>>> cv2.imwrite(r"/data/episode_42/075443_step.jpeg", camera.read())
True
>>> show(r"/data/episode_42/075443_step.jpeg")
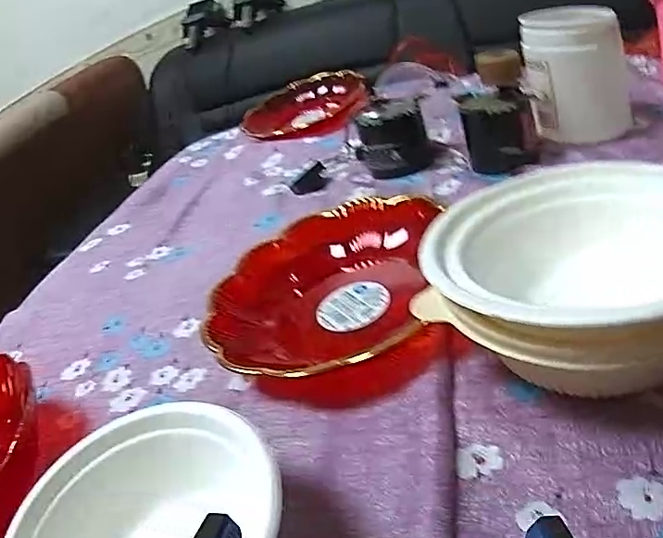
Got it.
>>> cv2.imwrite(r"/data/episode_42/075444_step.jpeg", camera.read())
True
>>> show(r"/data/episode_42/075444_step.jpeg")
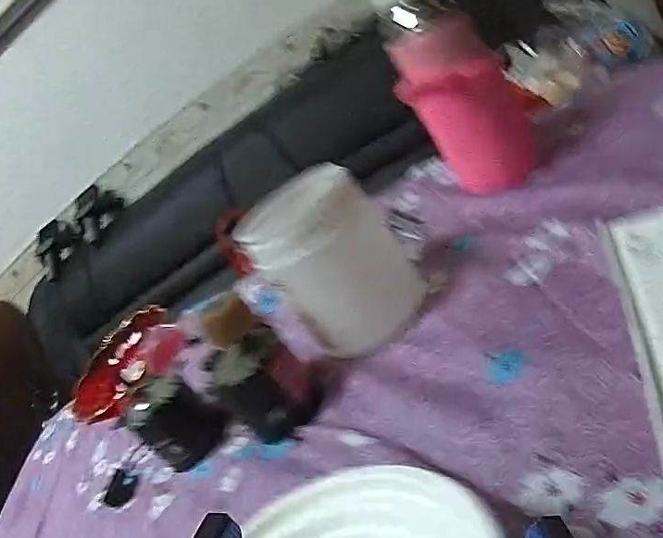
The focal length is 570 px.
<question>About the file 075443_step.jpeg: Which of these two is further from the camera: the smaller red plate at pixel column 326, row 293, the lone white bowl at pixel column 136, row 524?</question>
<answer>The smaller red plate</answer>
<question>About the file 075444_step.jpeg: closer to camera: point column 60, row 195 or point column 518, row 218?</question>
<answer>Point column 518, row 218</answer>
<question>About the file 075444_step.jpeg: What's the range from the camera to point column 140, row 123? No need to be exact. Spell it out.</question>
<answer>One hundred sixty-three centimetres</answer>
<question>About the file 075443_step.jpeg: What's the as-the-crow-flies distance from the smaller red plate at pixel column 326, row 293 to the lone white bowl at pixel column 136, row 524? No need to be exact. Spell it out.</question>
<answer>Eighteen centimetres</answer>
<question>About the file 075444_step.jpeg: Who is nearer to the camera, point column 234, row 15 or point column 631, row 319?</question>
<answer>Point column 631, row 319</answer>
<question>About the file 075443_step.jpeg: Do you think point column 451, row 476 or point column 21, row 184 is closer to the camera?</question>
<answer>Point column 451, row 476</answer>
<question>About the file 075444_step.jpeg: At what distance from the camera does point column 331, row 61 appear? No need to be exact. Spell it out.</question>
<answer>One hundred forty-five centimetres</answer>
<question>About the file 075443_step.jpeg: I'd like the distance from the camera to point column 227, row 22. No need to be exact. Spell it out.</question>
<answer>One hundred seventy-three centimetres</answer>
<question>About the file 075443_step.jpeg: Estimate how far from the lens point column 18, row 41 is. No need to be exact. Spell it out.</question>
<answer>One hundred ninety-seven centimetres</answer>
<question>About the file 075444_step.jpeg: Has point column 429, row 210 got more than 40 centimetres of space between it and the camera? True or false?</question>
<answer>True</answer>
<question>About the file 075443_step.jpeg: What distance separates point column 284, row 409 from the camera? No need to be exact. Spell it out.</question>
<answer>Twenty-eight centimetres</answer>
